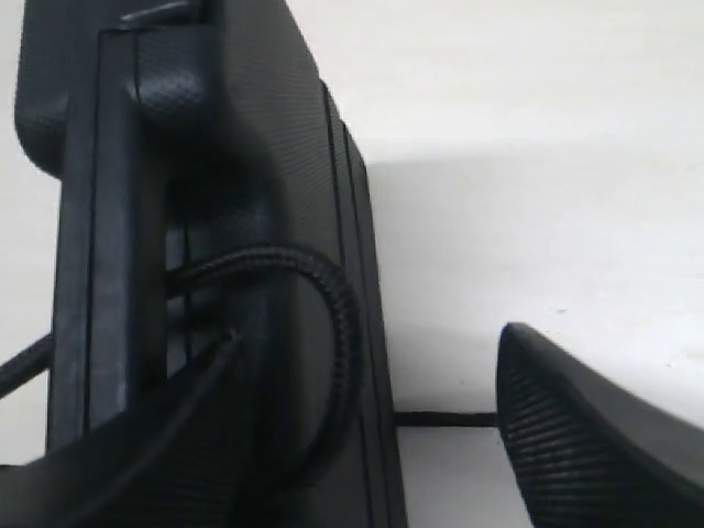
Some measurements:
What is the range offset of point (440, 402) behind point (128, 103)? Answer in a sentence. The distance from the camera to point (440, 402) exceeds that to point (128, 103) by 17.9 centimeters.
Work out how far point (179, 358) is from point (546, 393). Answer in a sentence. The 3D distance between point (179, 358) and point (546, 393) comes to 7.8 centimeters.
Distance of point (103, 20) from the lens? Answer in a sentence. Looking through the camera, point (103, 20) is about 12.1 centimeters away.
How far from the camera would you say point (382, 326) is? Answer in a sentence. The camera is separated from point (382, 326) by 29.7 centimeters.
What distance separates point (154, 473) from point (440, 402)? Tell me briefly. Straight-line distance, point (154, 473) to point (440, 402): 24.0 centimeters.
ok so point (179, 358) and point (546, 393), which one is further away from the camera in this shot
Answer in a sentence. Between point (179, 358) and point (546, 393), the greater distance from the camera belongs to point (179, 358).
